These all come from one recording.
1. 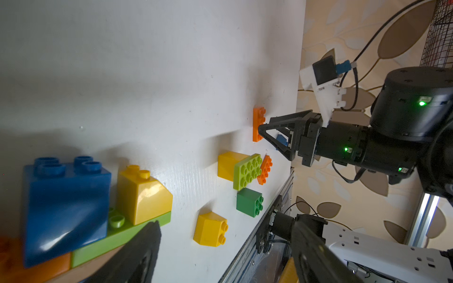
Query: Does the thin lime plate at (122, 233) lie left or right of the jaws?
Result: left
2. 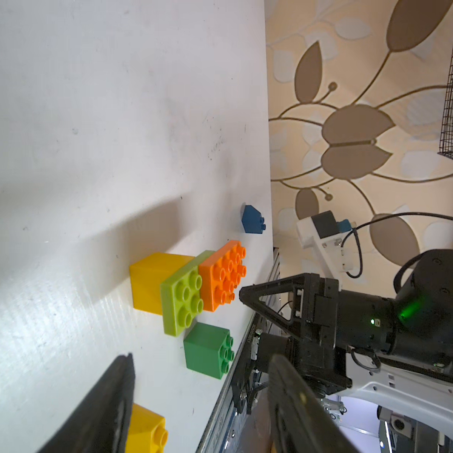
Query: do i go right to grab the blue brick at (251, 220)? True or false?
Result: true
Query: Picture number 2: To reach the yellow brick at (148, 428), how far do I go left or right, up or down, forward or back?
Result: 3.5 centimetres to the left, 9.7 centimetres down and 2.9 centimetres forward
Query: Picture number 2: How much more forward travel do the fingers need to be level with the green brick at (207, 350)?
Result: 10.3 centimetres
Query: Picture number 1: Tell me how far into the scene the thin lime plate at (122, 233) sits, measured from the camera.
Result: 10.3 centimetres
